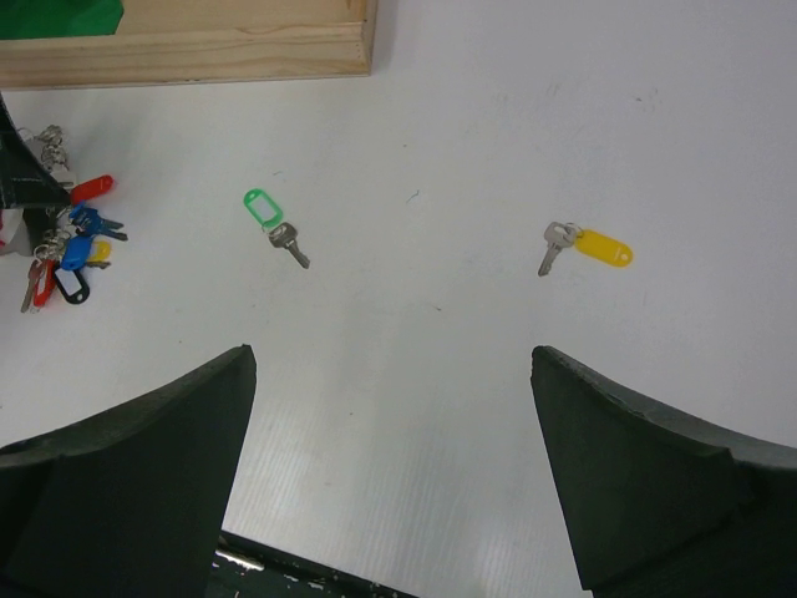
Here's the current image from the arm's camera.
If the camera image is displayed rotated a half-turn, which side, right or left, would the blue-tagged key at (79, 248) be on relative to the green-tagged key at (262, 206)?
right
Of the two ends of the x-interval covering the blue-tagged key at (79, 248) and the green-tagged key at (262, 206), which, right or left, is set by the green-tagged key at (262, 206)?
right
